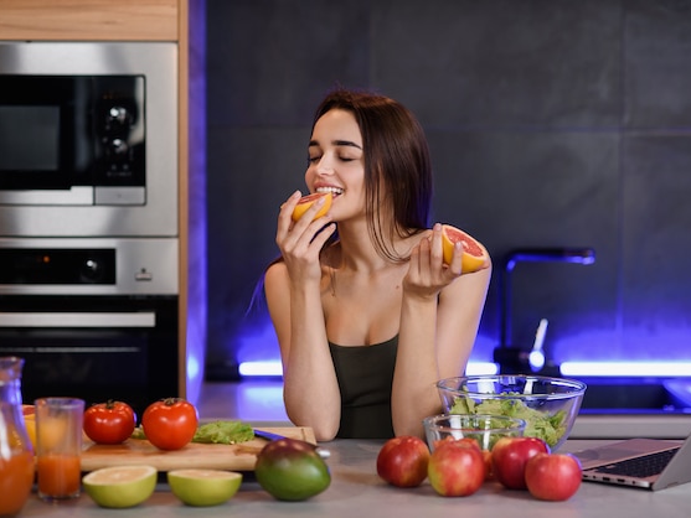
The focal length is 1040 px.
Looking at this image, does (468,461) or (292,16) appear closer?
(468,461)

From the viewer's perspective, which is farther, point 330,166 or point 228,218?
point 228,218

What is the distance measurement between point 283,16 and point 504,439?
253cm

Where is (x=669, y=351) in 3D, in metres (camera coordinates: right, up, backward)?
(1.21, -0.35, -3.86)

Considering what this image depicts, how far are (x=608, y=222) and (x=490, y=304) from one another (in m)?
0.53

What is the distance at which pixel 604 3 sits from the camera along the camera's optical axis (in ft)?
12.4

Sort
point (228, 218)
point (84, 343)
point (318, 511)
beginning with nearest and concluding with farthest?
point (318, 511) < point (84, 343) < point (228, 218)

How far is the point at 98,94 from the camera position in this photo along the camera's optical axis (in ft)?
10.8

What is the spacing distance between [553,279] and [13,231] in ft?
6.29

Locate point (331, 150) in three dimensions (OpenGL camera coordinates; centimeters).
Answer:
(-3, 25, -241)

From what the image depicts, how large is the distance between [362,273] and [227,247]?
52.8 inches

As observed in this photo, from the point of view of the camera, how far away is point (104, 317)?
3.25 m

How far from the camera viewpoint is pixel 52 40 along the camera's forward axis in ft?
10.8

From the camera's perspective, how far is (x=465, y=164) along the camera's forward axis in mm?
3822

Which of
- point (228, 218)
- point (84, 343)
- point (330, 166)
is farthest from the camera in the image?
point (228, 218)

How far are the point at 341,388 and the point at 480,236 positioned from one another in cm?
154

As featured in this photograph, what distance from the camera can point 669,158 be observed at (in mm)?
3811

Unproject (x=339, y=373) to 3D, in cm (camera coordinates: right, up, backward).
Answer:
(-1, -27, -245)

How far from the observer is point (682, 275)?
383cm

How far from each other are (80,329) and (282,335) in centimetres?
103

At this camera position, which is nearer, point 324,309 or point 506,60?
point 324,309

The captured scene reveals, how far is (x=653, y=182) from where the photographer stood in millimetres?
3819

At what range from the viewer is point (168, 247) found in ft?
10.8
